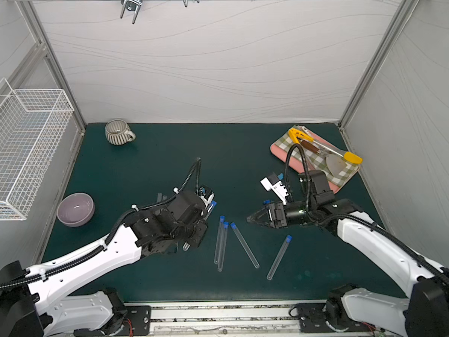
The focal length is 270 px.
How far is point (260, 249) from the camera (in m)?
0.876
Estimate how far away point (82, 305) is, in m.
0.563
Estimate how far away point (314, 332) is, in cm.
73.6
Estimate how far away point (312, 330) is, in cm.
73.7
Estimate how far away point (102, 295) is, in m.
0.648
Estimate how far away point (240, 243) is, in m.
0.886
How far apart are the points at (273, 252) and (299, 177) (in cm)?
30.7
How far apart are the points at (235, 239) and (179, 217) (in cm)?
39.3
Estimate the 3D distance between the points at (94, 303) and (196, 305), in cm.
30.8
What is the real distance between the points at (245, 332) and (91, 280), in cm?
48.8
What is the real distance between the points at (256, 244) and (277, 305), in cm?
17.4
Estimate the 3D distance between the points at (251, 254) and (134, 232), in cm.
47.3
